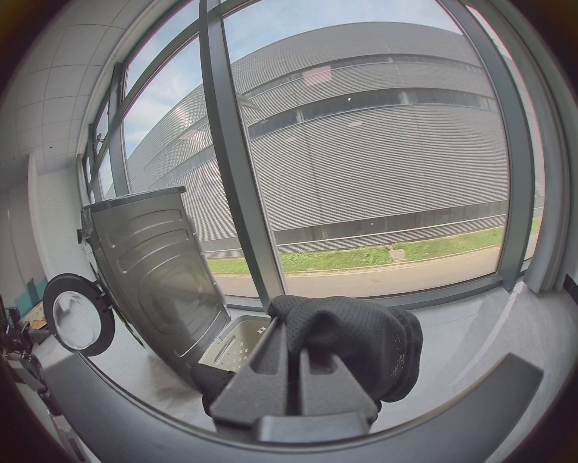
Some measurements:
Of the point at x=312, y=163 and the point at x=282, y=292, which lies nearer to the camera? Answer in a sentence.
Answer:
The nearer to the camera, of the point at x=312, y=163 and the point at x=282, y=292, is the point at x=312, y=163.
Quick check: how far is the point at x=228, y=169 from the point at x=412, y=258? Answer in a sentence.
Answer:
The distance from the point at x=228, y=169 to the point at x=412, y=258 is 92 centimeters.
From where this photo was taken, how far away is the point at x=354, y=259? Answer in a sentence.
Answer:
The camera sees the point at x=354, y=259 at a depth of 71 centimeters.
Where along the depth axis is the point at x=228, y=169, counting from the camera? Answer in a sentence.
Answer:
The distance from the camera to the point at x=228, y=169 is 59 centimeters.
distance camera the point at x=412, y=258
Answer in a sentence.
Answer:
The point at x=412, y=258 lies at roughly 61 centimeters from the camera.
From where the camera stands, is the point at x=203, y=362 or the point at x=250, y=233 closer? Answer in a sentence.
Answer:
The point at x=203, y=362 and the point at x=250, y=233 differ in depth, and the closer of them is the point at x=203, y=362.
